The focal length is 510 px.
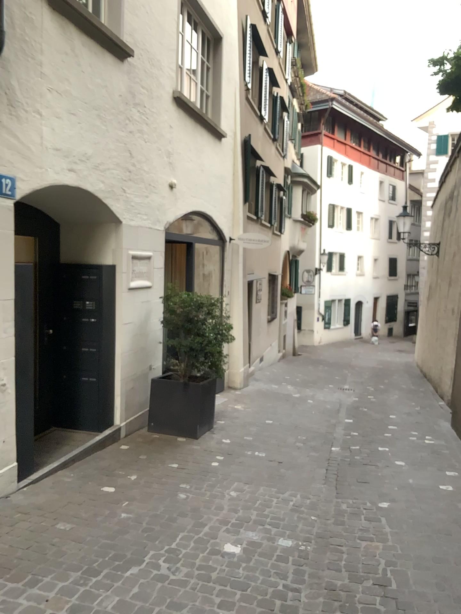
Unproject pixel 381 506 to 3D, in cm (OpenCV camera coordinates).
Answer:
(115, 154, 392)

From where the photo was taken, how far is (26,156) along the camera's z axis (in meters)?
3.78

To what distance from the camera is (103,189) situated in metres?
4.89

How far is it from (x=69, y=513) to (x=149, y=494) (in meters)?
0.64

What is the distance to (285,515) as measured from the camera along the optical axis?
371 cm

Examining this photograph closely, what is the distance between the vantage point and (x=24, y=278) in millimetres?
3889

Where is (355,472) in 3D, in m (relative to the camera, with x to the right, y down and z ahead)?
(1.12, 1.52, 4.65)

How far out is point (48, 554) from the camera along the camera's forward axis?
9.59ft

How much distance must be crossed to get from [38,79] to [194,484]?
3.39 m

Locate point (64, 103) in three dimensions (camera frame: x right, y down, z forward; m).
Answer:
(-1.37, -1.66, 4.22)

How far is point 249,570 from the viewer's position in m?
2.94

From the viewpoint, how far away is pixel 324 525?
3570 millimetres

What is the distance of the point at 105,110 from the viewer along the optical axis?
15.9ft

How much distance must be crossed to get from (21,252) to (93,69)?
1920mm

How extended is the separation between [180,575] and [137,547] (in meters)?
0.39

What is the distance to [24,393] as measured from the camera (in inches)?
155
